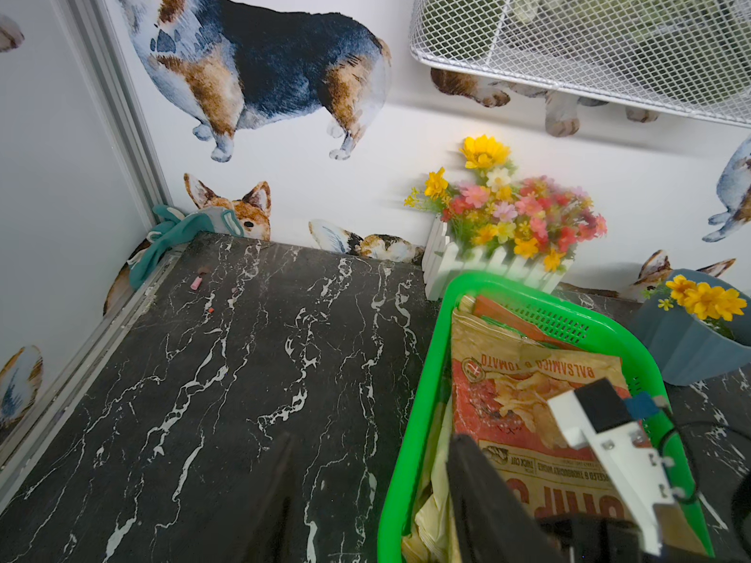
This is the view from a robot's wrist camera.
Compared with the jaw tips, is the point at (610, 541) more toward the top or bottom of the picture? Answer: Bottom.
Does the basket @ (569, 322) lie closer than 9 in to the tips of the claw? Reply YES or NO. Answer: NO.
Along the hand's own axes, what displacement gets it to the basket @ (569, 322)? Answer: Right: 10.6 in, down: 6.9 in, forward: 11.9 in.
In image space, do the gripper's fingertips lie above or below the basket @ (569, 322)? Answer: Below.
